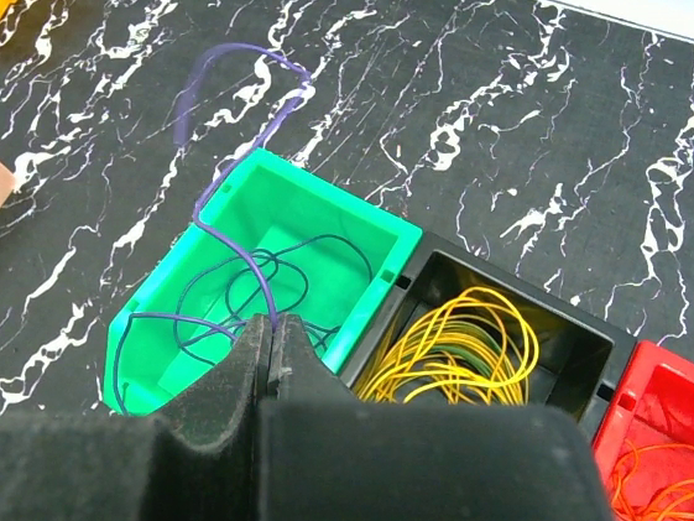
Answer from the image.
distance from camera to the point at x=600, y=277? -> 37.7cm
Estimate how far from the lens the point at x=356, y=10 is. -> 49.0cm
Say the depth of the point at x=32, y=305. -> 38.0cm
Is distance camera to the point at x=526, y=380 smaller than 50cm? -> Yes
Not the pixel distance, the real one: how far is the point at x=481, y=266 from the point at x=596, y=364? -> 7.6cm
I'd like the distance from the camera to the point at x=481, y=266. -> 29.7cm
Given 40cm, is the point at x=625, y=482 nearer the camera than that? -> Yes
From the camera's point of view, is the point at x=596, y=364 more than 55cm away? -> No
